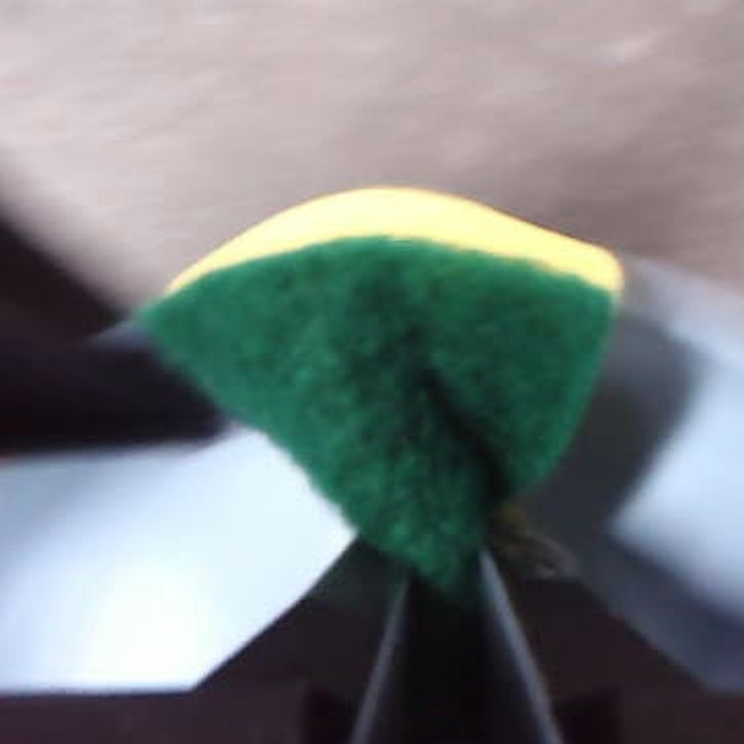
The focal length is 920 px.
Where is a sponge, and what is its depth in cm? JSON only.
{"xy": [393, 375], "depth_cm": 10.3}
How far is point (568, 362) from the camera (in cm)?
10.8
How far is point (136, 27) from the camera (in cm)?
48.1
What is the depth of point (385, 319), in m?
0.10
